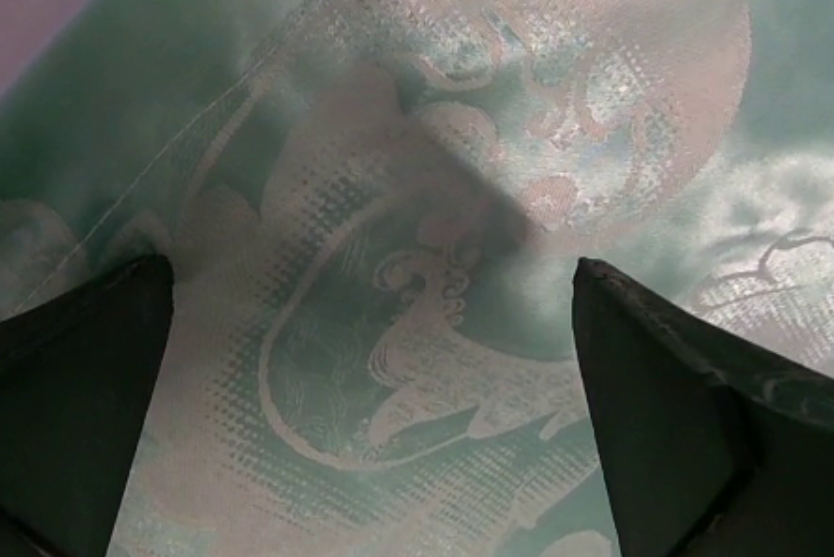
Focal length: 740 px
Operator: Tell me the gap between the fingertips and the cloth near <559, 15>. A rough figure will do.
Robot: 6 cm
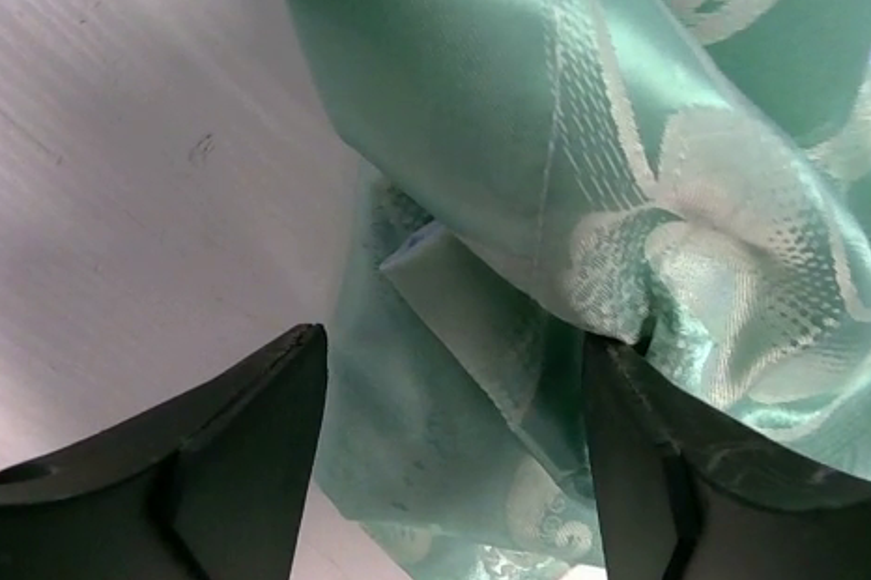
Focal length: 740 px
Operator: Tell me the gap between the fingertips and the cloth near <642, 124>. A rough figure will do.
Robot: 7 cm
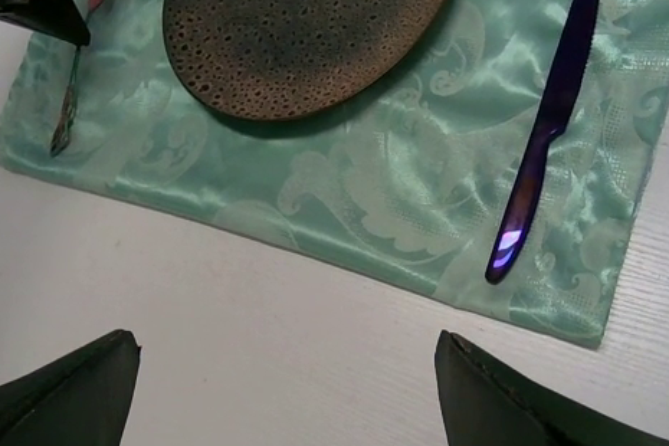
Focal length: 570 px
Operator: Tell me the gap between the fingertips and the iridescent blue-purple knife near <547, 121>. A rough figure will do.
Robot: 27 cm
